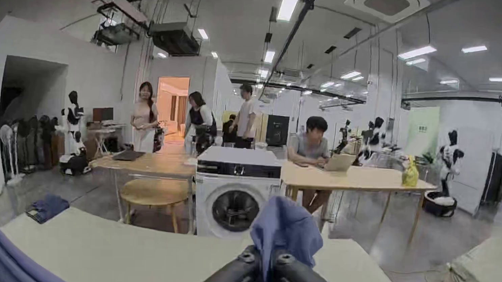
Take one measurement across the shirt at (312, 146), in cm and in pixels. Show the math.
Actual size ~ 45.0 cm
Edge pixels: (289, 142), (328, 150)
Size in pixels = sqrt((328 - 289)**2 + (150 - 142)**2) = 40 px
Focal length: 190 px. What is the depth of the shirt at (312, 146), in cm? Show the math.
Depth = focal length * actual size / size in pixels = 190 * 45.0 / 40 = 213.8 cm
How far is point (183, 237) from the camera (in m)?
0.816
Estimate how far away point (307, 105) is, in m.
7.785
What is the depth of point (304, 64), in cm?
820.8
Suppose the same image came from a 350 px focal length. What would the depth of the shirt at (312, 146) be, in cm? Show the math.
Depth = focal length * actual size / size in pixels = 350 * 45.0 / 40 = 393.8 cm
